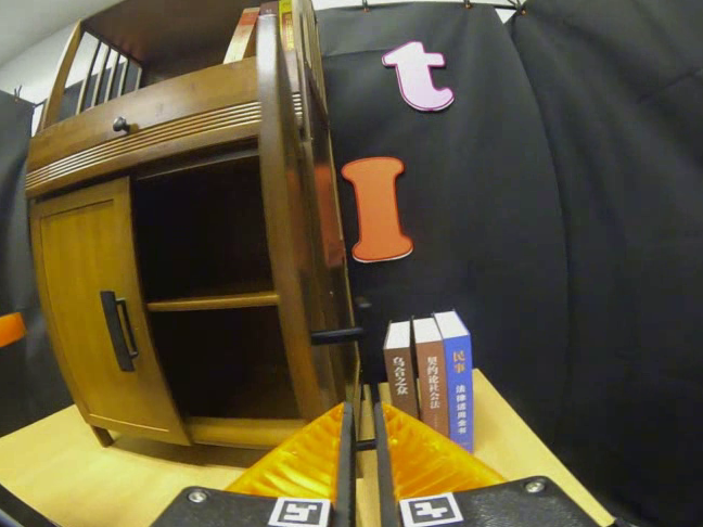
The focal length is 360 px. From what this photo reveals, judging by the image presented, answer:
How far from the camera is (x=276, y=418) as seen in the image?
58.5 cm

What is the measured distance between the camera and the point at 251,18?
54.7cm

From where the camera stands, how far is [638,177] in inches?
23.46

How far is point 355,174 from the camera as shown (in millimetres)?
889

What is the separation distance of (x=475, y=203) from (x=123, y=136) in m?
0.836

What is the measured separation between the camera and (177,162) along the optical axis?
0.443 metres

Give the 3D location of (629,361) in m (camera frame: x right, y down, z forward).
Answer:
(0.732, 0.310, 0.664)

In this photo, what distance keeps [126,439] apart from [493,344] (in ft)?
3.280

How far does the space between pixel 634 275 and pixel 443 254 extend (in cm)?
52.5

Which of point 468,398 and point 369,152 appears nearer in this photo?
point 468,398

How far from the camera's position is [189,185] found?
603 mm

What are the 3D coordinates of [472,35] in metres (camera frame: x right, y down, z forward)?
(0.399, -0.833, 0.845)

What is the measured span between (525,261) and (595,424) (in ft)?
2.074

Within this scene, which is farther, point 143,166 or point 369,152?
point 369,152

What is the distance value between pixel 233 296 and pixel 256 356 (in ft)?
1.401

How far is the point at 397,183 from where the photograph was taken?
2.933 ft

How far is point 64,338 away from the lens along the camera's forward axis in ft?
1.555

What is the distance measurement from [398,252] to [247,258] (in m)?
0.386

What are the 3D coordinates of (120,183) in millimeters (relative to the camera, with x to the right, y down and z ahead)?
(-360, -135, 442)

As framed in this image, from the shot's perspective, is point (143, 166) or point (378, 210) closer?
point (143, 166)

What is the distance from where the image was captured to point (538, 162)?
33.27 inches
